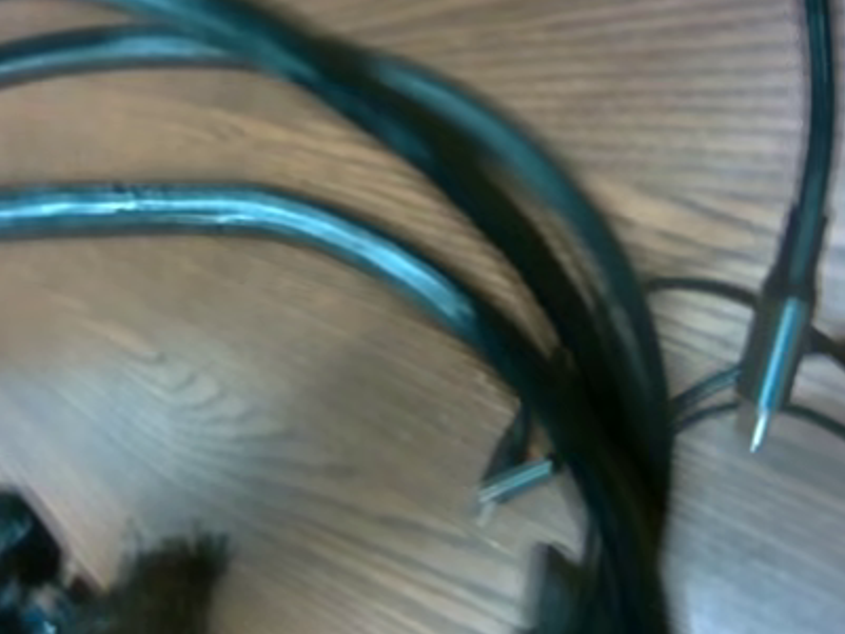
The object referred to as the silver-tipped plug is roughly 49 millimeters long.
